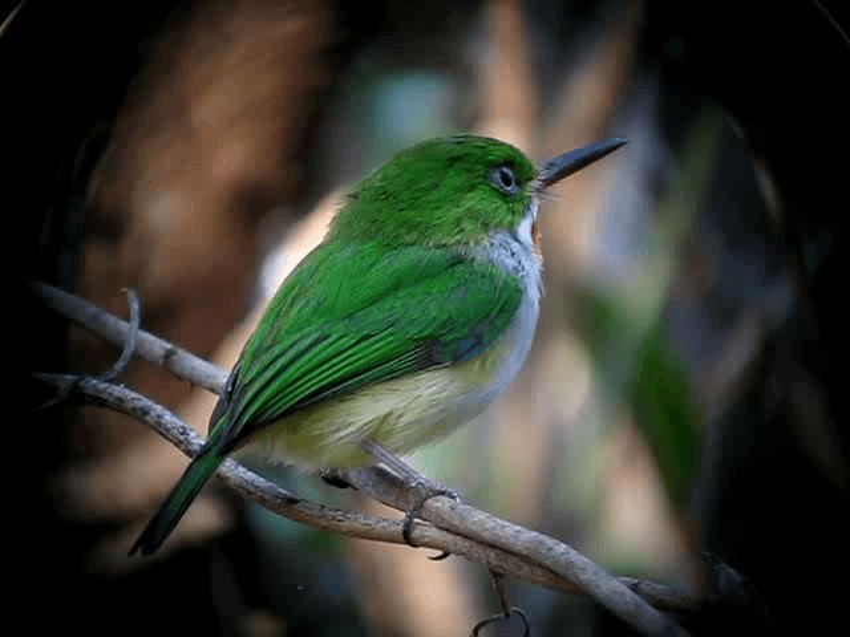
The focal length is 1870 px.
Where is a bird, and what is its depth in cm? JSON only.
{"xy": [389, 317], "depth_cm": 29.2}
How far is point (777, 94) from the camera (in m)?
0.248
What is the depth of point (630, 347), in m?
0.344
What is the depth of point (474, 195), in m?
0.312
